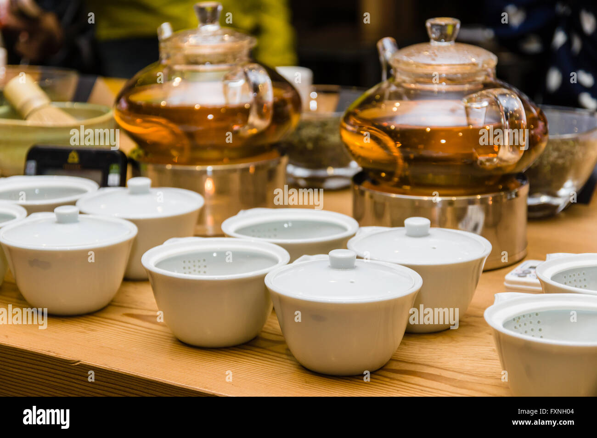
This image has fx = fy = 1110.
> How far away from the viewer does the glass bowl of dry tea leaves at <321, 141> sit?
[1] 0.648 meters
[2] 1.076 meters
2
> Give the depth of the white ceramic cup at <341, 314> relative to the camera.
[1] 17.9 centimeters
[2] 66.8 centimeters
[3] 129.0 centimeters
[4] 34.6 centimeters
2
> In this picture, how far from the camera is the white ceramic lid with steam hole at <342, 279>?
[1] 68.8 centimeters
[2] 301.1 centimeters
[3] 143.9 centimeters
1
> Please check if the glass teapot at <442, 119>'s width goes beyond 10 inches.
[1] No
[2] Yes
1
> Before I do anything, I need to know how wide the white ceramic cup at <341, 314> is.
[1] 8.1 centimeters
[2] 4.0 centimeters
1
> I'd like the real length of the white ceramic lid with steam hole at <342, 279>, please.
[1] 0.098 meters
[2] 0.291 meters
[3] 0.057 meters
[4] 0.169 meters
1
